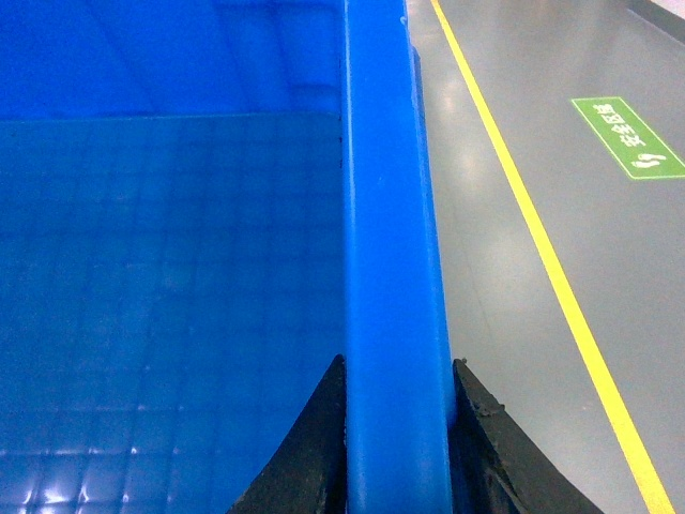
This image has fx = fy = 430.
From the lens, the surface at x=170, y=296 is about 24.3 centimetres away.
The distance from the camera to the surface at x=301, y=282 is 24.2 centimetres.
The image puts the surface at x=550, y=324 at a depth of 118.7 centimetres.
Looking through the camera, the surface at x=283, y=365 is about 22.7 centimetres away.
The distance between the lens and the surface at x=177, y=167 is 26.1 centimetres.
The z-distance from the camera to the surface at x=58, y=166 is 27.1 centimetres.
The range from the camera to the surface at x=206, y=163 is 26.2 centimetres.
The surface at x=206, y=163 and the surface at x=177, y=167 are 1.8 centimetres apart.
